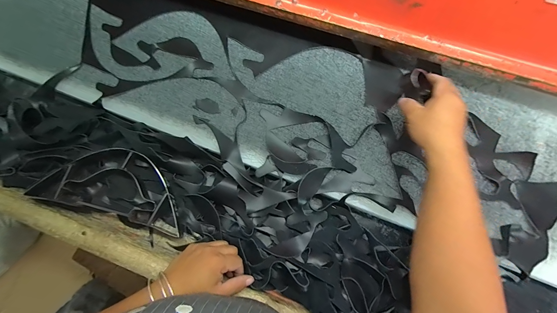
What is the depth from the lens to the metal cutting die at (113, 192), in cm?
44.0
